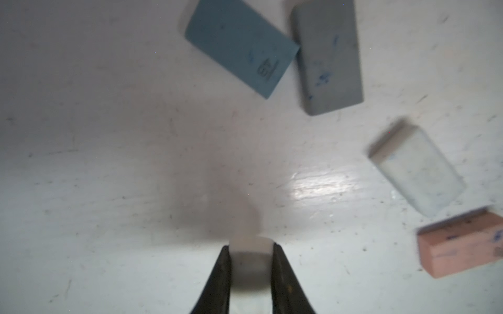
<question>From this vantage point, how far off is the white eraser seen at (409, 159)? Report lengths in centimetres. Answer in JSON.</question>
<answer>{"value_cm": 8.7}</answer>
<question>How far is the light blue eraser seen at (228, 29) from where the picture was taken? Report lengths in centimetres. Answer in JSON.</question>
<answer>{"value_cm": 7.3}</answer>
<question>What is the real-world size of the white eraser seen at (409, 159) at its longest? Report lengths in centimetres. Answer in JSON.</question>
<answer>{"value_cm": 4.6}</answer>
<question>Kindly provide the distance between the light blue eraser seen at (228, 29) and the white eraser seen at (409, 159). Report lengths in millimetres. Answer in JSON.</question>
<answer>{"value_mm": 102}</answer>
